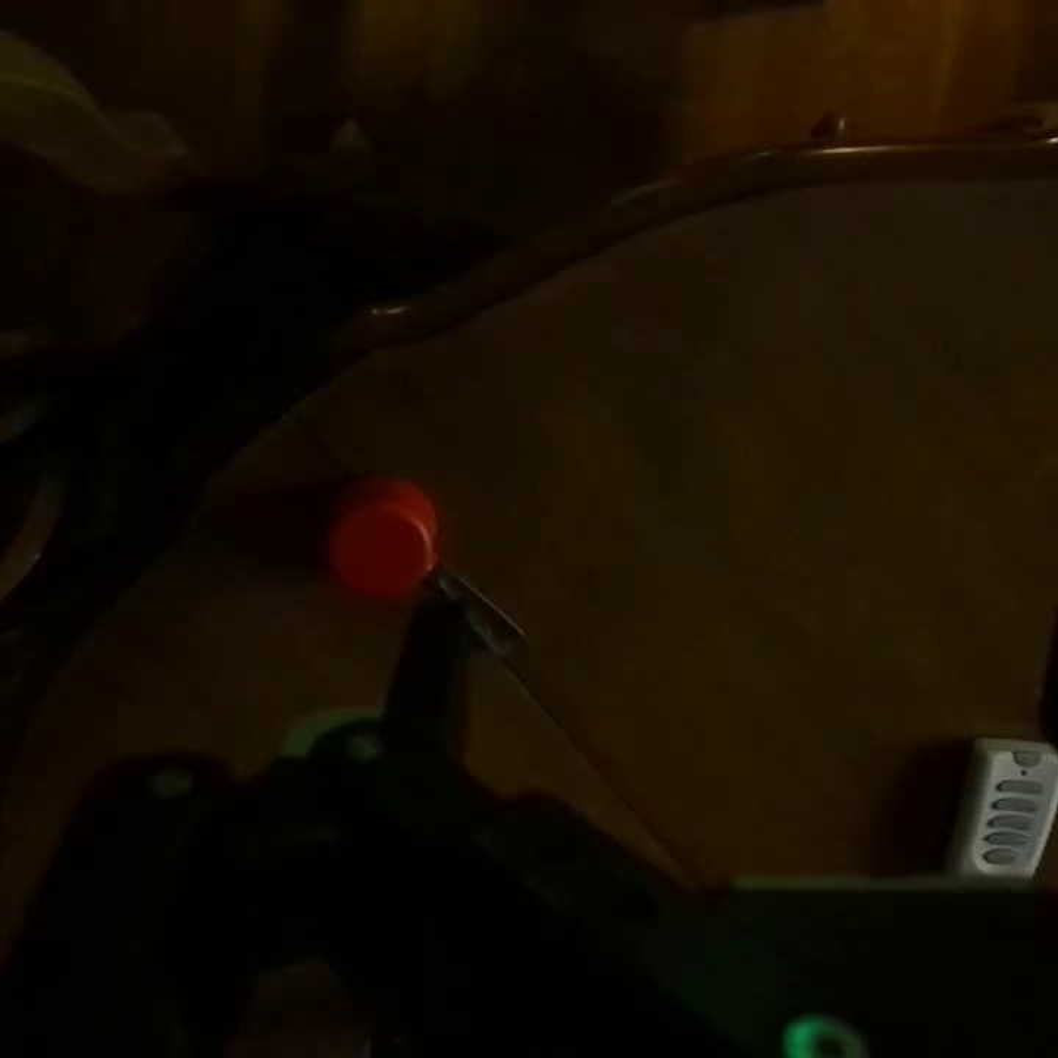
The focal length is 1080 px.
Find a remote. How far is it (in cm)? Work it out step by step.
Location: (1014, 783)
Edges: (964, 800), (1051, 820)
Span in pixels = √((1051 - 964)² + (820 - 800)²) = 89 px
True span ≈ 5.0 cm
Depth = focal length × true span / span in pixels = 1080 × 5.0 / 89 = 60.7 cm
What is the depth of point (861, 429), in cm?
53.9
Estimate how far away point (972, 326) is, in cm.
52.0
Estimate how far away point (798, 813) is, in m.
0.620
